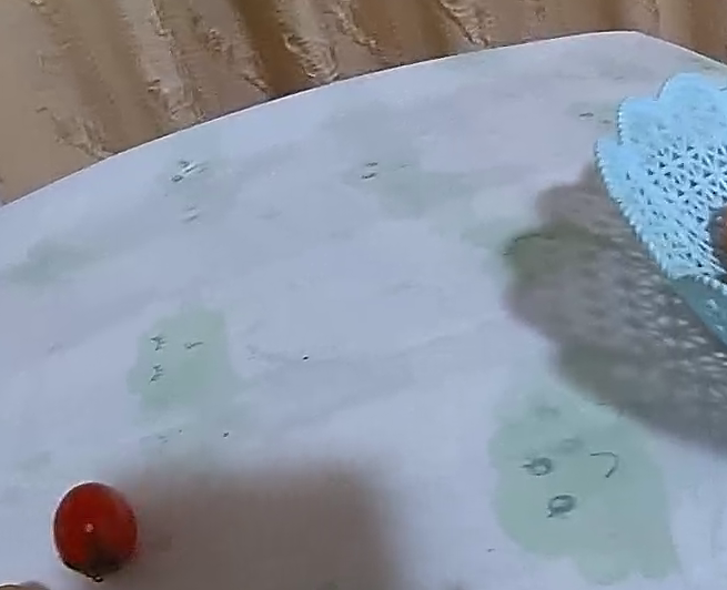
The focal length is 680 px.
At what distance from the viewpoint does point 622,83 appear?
1.375ft

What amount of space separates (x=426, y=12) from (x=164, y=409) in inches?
22.26

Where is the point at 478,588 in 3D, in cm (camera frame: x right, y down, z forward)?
(2.9, 6.9, 15.1)

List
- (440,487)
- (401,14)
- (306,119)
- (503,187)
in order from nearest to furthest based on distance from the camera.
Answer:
(440,487) < (503,187) < (306,119) < (401,14)

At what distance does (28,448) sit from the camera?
245mm

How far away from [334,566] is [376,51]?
0.68 metres

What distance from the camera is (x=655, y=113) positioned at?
236 mm

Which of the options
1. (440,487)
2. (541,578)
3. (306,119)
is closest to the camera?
(541,578)

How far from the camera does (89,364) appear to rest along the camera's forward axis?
28.5 cm

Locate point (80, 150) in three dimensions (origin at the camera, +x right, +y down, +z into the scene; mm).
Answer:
(-305, -171, 702)

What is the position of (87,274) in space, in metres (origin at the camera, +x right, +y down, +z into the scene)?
(-0.156, -0.016, 0.368)

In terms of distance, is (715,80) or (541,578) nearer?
(541,578)

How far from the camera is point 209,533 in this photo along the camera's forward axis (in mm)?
186

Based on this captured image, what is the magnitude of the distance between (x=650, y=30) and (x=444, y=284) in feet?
2.11

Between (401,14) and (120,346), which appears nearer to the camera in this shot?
(120,346)

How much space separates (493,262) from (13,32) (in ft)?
1.96

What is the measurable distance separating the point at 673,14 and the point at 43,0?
702mm

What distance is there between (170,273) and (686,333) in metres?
0.24

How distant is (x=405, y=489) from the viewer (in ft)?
0.60

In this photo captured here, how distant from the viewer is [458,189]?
1.092 feet

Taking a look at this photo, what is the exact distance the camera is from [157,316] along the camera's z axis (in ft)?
1.00

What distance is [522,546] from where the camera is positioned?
158 millimetres

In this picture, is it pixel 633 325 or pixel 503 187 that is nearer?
pixel 633 325
